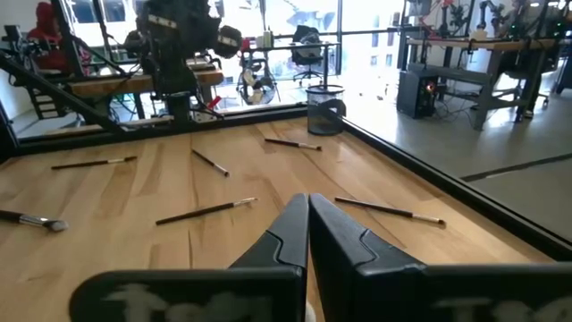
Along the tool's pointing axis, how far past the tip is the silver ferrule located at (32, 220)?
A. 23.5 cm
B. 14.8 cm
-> A. 23.5 cm
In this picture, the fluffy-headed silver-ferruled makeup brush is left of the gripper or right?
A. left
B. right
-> A. left
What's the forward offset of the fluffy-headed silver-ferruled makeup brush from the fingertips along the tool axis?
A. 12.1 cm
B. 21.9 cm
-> B. 21.9 cm
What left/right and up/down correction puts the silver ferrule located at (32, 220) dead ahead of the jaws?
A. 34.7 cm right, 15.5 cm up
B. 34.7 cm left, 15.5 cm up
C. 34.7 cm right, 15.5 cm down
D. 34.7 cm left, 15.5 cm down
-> D. 34.7 cm left, 15.5 cm down
